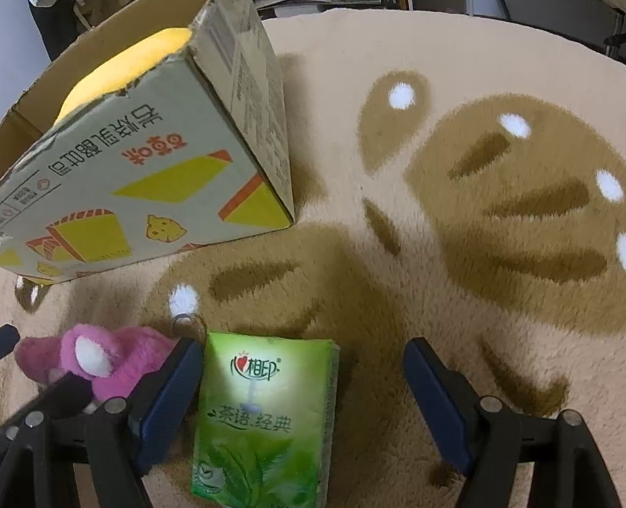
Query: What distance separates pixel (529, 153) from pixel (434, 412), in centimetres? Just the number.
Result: 15.0
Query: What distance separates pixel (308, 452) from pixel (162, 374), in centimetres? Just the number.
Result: 5.7
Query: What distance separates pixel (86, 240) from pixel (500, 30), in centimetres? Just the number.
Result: 39.6
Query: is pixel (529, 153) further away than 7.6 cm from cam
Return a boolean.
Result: true
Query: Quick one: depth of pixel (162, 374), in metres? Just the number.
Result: 0.085
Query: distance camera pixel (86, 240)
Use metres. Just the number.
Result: 0.144
